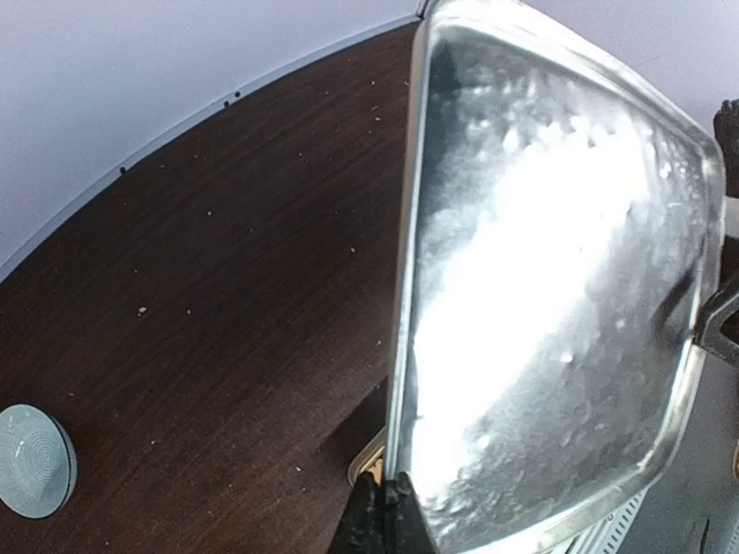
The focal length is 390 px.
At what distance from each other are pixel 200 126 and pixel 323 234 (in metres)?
0.246

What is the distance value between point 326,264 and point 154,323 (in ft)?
0.675

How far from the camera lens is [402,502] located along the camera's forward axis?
0.250 ft

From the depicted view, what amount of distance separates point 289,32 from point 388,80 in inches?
7.15

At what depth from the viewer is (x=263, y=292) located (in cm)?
41.2

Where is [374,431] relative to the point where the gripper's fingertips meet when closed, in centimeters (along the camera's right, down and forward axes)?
(-0.6, 9.6, 29.6)

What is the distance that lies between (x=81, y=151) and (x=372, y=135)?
0.395 m

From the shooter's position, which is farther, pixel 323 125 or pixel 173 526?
pixel 323 125

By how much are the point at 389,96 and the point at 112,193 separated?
17.05 inches

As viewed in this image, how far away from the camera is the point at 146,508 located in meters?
0.301

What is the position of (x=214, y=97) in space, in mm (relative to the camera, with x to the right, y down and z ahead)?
(-241, -279, 486)

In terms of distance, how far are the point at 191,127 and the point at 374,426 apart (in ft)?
1.496

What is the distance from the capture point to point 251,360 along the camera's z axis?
0.384m

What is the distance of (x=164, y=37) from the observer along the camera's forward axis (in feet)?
1.122

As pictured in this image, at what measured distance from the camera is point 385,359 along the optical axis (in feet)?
1.373

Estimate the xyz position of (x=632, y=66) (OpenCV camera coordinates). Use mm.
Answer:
(463, -408, 530)

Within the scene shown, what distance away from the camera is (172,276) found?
0.393 metres

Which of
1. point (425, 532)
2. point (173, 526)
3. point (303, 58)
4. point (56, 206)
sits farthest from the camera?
point (303, 58)

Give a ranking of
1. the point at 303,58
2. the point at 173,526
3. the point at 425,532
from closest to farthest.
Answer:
the point at 425,532 → the point at 173,526 → the point at 303,58

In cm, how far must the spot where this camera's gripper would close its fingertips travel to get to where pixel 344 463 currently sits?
30.5

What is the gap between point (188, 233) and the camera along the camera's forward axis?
1.361ft

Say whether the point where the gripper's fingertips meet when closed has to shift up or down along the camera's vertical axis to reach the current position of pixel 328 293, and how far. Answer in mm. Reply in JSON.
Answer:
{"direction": "up", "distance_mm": 48}

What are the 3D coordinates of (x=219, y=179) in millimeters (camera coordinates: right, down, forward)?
(-201, -138, 449)

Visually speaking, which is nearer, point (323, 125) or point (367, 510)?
point (367, 510)

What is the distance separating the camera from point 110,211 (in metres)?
0.399

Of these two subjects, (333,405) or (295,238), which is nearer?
(333,405)

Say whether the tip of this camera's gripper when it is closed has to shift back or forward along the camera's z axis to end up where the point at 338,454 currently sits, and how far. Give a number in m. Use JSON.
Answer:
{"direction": "forward", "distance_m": 0.278}
